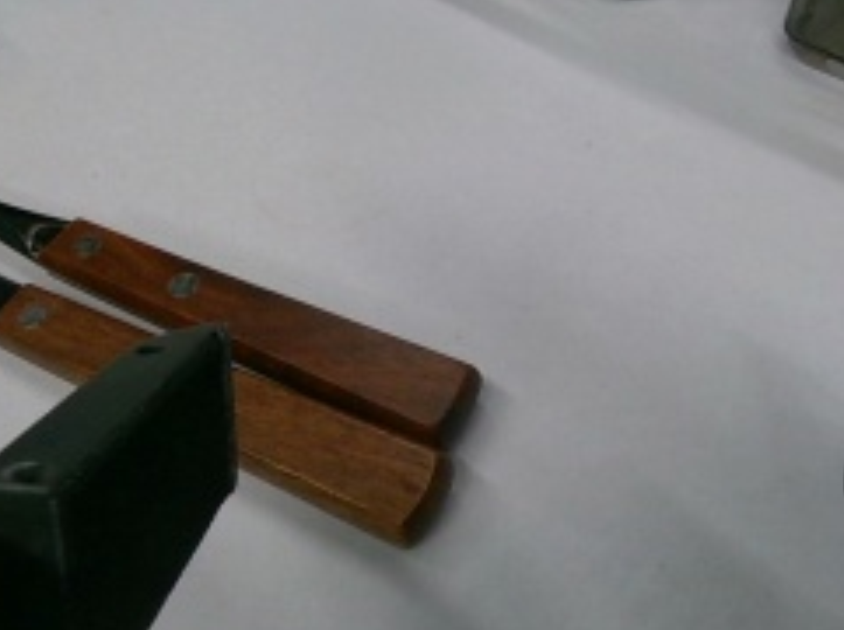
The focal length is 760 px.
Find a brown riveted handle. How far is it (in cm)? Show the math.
Pixel: (355, 365)
Endpoints: (243, 362), (270, 290)
Span in pixels = √((270 - 243)² + (362 - 290)²) = 77 px
Actual span ≈ 1.4 cm
Depth = focal length · actual span / span in pixels = 760 · 1.4 / 77 = 13.8 cm
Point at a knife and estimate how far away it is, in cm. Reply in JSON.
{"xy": [348, 467], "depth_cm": 12.1}
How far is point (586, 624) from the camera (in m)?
0.113
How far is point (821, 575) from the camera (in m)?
0.114
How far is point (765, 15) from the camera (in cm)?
19.5
